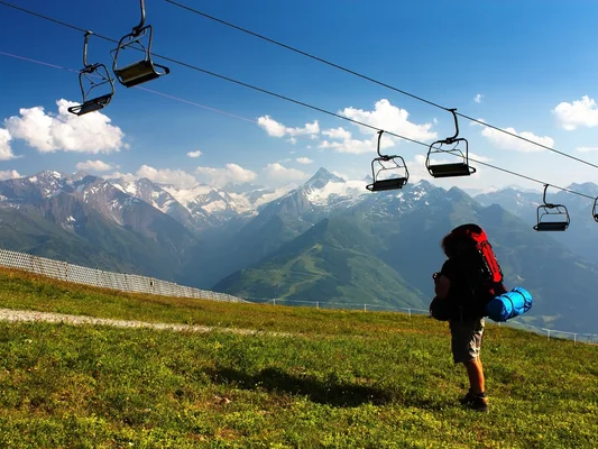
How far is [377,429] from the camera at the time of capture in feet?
27.2

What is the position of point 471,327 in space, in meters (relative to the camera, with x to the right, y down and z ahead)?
(3.86, 2.29, 10.05)

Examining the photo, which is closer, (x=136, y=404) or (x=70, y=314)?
(x=136, y=404)

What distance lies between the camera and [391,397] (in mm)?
10709

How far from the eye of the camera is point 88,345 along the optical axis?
11.5 m

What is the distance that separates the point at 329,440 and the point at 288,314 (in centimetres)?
3890

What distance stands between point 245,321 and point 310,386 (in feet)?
53.7

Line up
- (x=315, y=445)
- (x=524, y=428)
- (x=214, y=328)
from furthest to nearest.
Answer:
(x=214, y=328), (x=524, y=428), (x=315, y=445)

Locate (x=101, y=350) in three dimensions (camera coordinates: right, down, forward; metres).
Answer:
(-4.76, 3.05, 11.03)

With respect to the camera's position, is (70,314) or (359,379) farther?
(70,314)

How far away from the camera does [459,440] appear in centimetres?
811

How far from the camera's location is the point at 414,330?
1353 inches

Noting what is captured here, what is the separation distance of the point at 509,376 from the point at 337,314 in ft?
131

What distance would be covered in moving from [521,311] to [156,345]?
30.5 feet

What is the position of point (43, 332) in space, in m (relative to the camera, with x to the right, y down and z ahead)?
(-6.79, 2.88, 12.18)

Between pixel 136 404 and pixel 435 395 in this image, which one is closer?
pixel 136 404

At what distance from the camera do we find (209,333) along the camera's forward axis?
16.4 metres

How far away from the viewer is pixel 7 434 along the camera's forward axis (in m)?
6.57

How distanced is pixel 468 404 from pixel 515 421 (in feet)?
3.42

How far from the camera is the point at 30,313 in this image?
2032cm

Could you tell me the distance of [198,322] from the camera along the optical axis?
23695 millimetres

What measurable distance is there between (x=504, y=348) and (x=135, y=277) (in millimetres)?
61673

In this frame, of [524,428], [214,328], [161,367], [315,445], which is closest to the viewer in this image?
[315,445]
